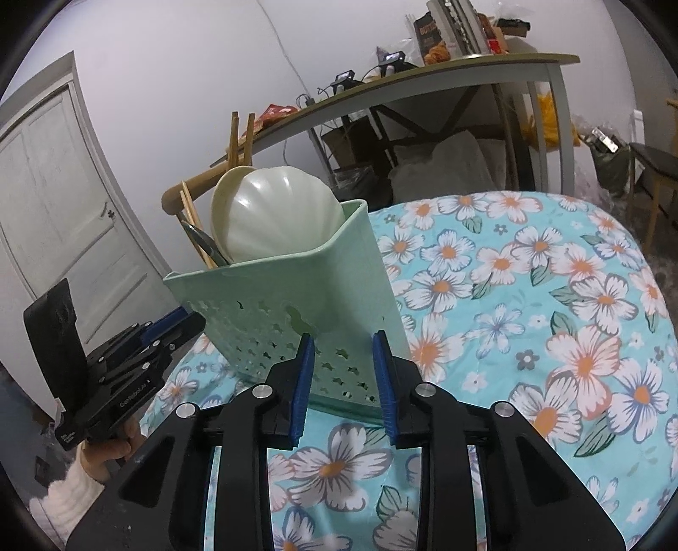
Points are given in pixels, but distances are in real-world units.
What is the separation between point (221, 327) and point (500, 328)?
8.46 inches

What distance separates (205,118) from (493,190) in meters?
1.658

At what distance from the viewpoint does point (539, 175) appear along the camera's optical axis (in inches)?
36.57

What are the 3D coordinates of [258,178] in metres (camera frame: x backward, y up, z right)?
(-0.129, 0.055, -0.048)

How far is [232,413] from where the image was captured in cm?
6.4

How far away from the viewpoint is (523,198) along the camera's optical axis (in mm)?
267

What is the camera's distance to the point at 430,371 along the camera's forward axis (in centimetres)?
18.5

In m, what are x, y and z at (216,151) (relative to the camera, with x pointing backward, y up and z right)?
(-1.346, 0.792, -0.811)

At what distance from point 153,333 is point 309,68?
226.8cm

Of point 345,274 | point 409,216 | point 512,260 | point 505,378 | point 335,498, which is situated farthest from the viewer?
point 409,216

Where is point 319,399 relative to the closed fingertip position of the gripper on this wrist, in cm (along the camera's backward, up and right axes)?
(-6.5, -6.1, -2.3)

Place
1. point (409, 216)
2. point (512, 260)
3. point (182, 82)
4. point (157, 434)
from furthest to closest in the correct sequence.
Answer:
point (182, 82) → point (409, 216) → point (512, 260) → point (157, 434)

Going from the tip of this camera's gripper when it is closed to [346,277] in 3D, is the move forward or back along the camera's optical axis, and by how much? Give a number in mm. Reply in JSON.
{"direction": "back", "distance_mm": 24}

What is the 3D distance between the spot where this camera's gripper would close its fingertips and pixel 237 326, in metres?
0.081

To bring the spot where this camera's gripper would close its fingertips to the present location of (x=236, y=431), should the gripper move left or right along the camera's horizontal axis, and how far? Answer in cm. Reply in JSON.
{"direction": "left", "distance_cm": 3.1}

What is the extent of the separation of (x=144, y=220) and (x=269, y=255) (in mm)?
1441

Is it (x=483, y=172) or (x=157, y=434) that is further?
(x=483, y=172)

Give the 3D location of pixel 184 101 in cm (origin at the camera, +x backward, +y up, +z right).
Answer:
(-108.8, 109.0, -99.1)

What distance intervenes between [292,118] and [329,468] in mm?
711

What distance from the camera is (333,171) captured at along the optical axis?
1332 millimetres

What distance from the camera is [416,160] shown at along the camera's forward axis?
3.283 ft

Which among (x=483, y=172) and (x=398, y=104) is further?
(x=398, y=104)

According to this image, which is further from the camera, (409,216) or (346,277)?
(409,216)

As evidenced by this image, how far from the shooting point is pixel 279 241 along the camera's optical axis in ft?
0.397

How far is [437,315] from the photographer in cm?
22.1

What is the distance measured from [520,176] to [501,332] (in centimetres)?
121.8

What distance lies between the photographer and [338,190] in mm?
925
